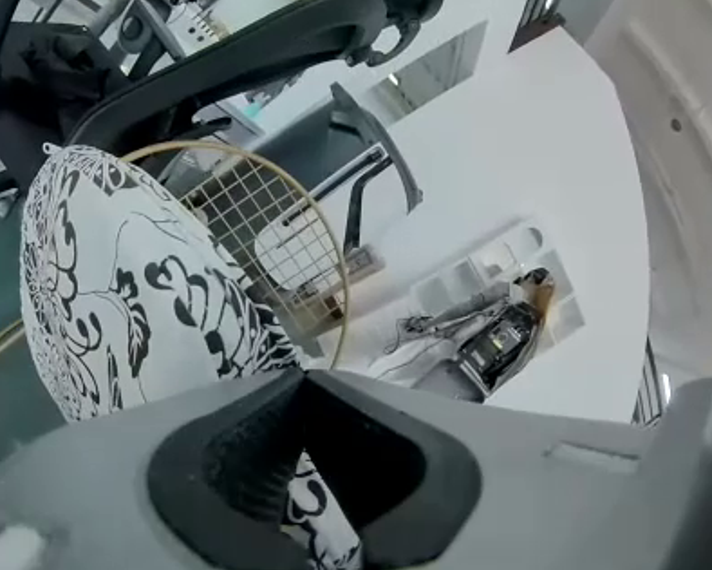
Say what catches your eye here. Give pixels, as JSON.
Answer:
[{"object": "cushion", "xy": [141, 288]}]

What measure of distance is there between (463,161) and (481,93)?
74.4 cm

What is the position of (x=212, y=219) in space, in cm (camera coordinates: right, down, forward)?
(-68.4, -30.3, 115.9)

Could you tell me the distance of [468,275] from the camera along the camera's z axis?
207.2 centimetres

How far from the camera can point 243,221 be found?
1.160 meters

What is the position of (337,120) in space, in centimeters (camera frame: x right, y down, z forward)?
(-5.8, -68.3, 101.3)

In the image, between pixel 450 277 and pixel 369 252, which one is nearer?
pixel 369 252

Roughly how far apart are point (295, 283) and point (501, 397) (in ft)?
6.432

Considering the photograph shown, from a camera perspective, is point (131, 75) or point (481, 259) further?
point (481, 259)

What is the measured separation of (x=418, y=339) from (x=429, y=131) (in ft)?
6.034

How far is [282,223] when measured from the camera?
1155 mm

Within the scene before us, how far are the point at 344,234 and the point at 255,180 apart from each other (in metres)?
0.481

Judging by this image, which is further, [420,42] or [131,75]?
[420,42]

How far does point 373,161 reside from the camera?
108.9cm

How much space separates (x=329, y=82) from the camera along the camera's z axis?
4.573ft

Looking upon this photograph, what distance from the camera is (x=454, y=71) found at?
2.344m

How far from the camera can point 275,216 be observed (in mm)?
1151

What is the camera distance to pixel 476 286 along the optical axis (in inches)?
81.17
